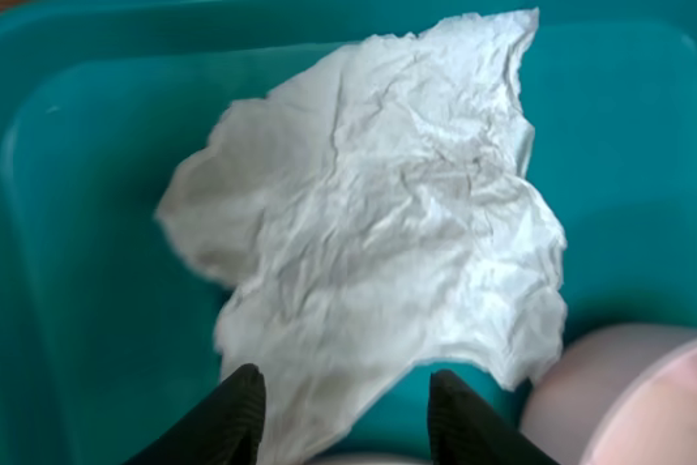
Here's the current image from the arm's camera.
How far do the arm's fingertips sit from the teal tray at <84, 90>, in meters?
Approximately 0.121 m

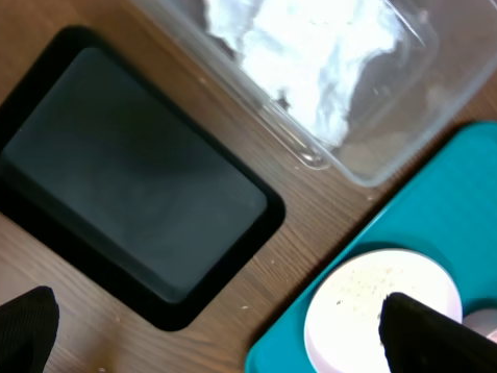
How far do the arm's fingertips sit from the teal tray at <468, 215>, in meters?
Approximately 0.415 m

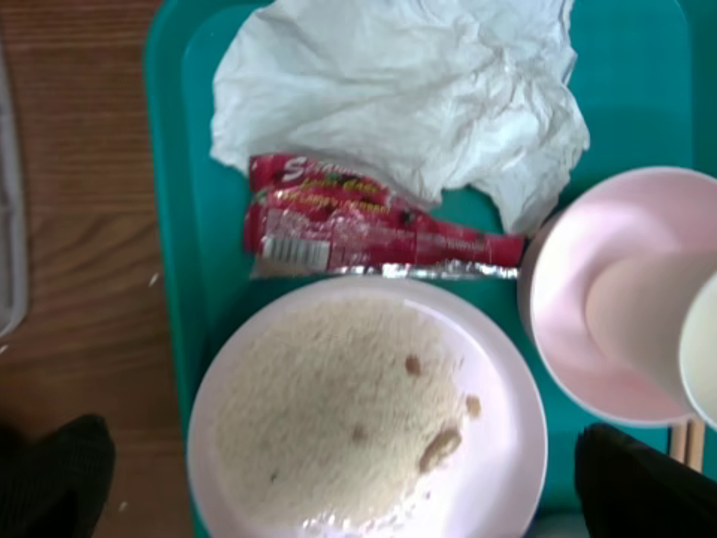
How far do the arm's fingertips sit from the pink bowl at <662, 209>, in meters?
Approximately 0.207 m

